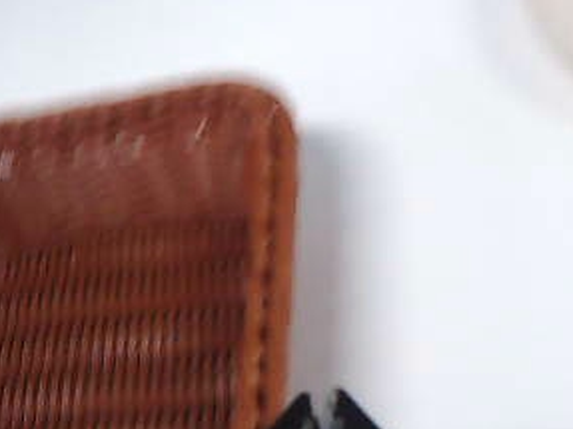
Pixel (284, 296) is at a depth of 297 mm.
Pixel (418, 132) is at a depth of 392 mm.
Pixel (342, 348) is at a depth of 343 mm.
Pixel (176, 74) is at a depth of 462 mm.
